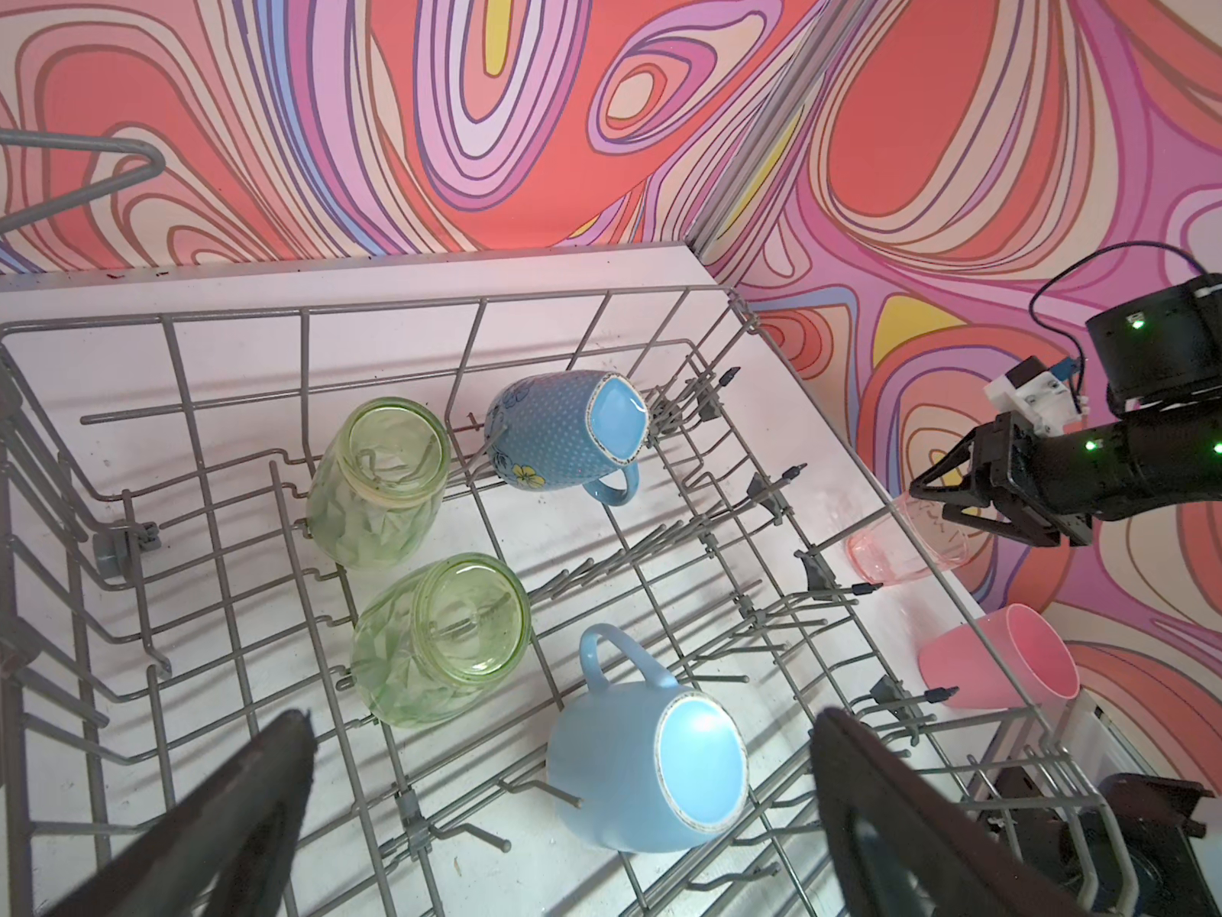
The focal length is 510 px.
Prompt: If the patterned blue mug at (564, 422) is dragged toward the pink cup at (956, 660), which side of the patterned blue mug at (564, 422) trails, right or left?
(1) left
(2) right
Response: (1)

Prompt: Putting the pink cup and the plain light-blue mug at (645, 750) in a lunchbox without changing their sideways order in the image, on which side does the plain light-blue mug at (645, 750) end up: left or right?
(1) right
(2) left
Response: (2)

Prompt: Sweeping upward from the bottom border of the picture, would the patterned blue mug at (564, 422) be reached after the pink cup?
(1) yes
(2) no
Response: (1)

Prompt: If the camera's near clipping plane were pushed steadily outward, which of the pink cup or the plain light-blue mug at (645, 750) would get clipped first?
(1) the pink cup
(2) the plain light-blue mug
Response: (2)

